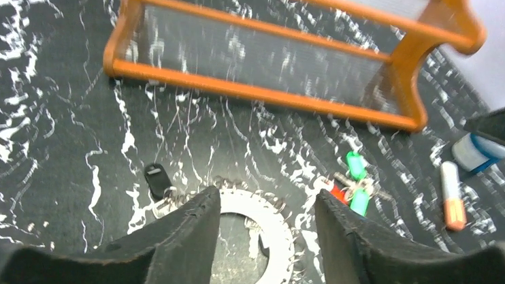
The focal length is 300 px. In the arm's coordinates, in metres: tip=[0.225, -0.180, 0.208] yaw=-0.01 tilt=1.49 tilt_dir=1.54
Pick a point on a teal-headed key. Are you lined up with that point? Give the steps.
Teal-headed key: pixel (356, 162)
Going straight down, the gripper lands at: (213, 279)
Gap right in the image ≈ 0.189 m
Gap up in the image ≈ 0.174 m
Image right, in the arm's axes = (cos(yaw), sin(yaw)) = (cos(-0.01), sin(-0.01)) = (1.000, -0.010)
Image up, in the arm's axes = (-sin(yaw), cos(yaw)) = (0.010, 1.000)
Move = gap right · image right + gap up · image up = 0.189 · (1.000, -0.010) + 0.174 · (0.010, 1.000) = (0.191, 0.172) m
Target = tip + move = (0.225, -0.180) + (0.191, 0.172) = (0.416, -0.008) m
Length of the move = √(0.191² + 0.172²) = 0.257 m
Lined up (within 0.02 m)? 0.257 ≥ 0.02, so no
